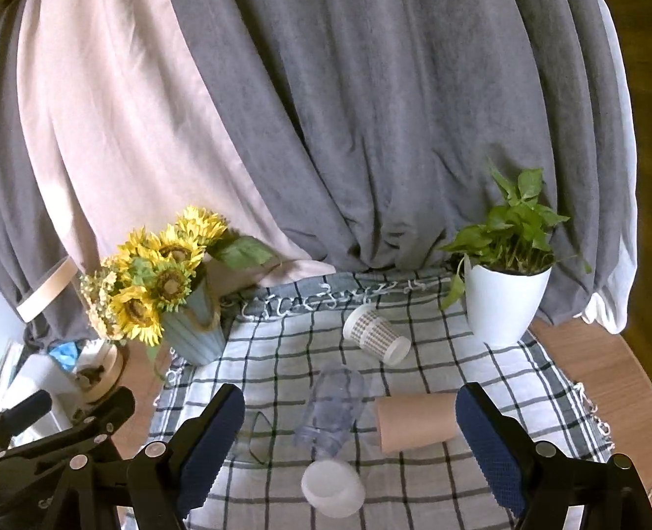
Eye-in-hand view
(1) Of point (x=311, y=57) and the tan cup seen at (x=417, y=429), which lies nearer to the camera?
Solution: The tan cup seen at (x=417, y=429).
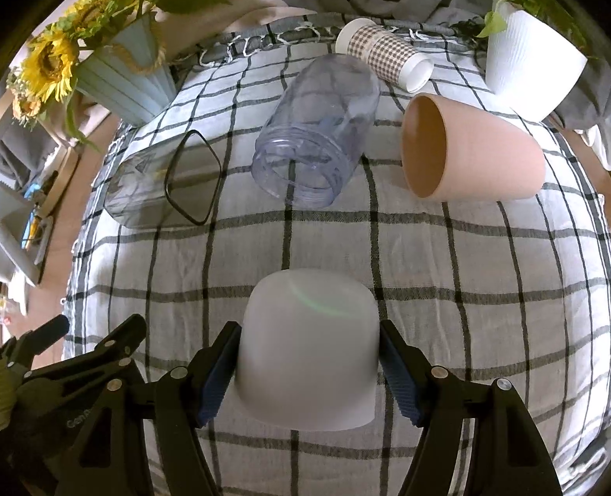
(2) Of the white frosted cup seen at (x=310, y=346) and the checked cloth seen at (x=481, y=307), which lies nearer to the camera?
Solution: The white frosted cup.
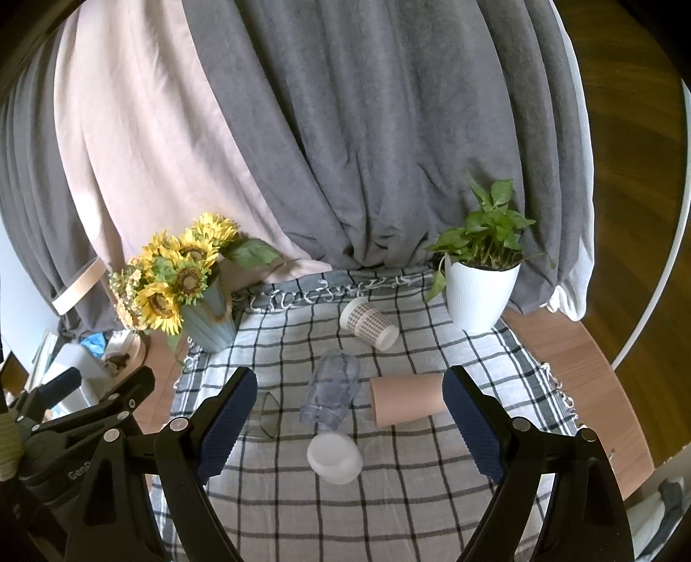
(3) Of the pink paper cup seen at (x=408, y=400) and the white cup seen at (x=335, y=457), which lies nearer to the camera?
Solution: The white cup.
